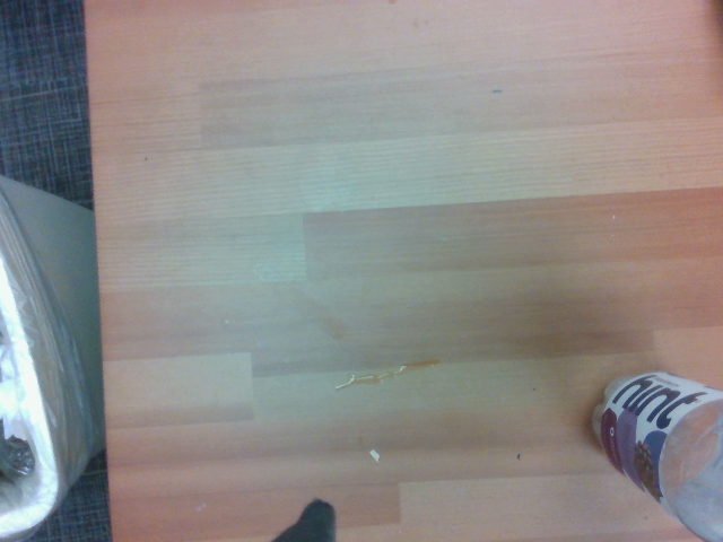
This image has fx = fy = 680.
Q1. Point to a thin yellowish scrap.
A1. (386,375)

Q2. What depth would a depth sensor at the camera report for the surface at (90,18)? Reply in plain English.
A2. Approximately 0.438 m.

